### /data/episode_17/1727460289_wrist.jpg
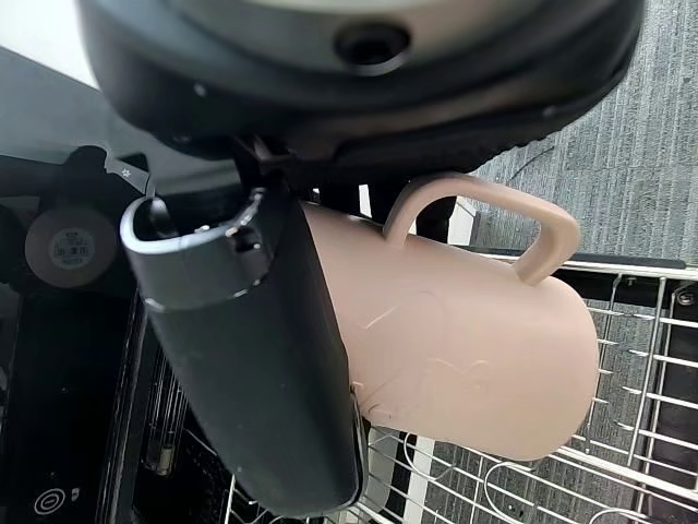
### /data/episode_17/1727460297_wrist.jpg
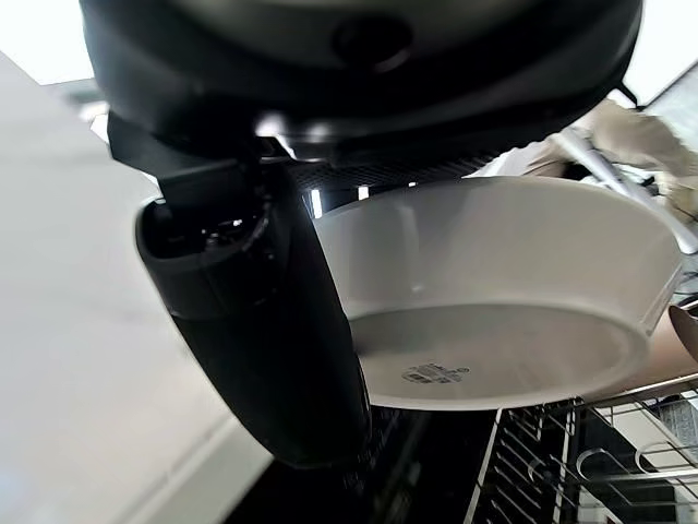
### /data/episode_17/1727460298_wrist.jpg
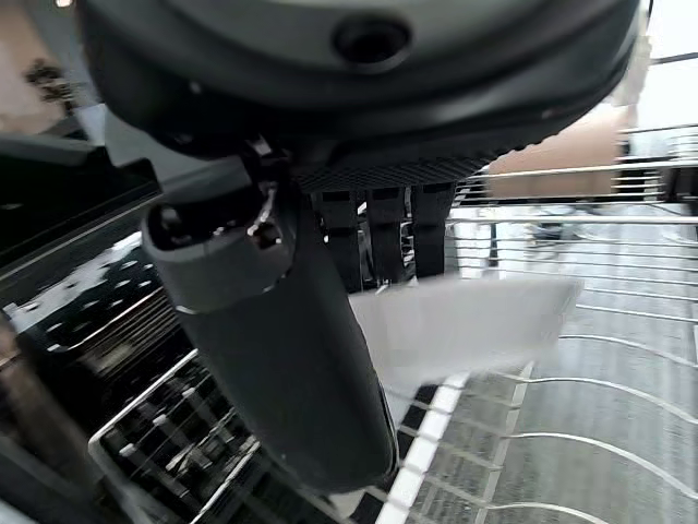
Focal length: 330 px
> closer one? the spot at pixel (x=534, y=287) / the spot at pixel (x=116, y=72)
the spot at pixel (x=116, y=72)
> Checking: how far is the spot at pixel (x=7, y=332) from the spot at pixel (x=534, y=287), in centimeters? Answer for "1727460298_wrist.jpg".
about 23.4 cm
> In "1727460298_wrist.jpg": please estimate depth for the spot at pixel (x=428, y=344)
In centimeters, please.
about 13.2 cm
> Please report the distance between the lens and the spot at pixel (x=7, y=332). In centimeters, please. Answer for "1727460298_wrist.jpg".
about 15.4 cm
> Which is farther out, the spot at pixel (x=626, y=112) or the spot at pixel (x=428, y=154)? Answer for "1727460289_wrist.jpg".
the spot at pixel (x=626, y=112)
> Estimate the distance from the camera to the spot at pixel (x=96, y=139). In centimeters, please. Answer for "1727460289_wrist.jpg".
about 16.8 cm
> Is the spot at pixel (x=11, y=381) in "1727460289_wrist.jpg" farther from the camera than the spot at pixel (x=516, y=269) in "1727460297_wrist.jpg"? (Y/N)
Y
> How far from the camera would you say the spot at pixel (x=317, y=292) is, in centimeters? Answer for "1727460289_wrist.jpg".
about 6.6 cm
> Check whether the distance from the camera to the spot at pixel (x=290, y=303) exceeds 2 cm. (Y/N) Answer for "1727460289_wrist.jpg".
Y
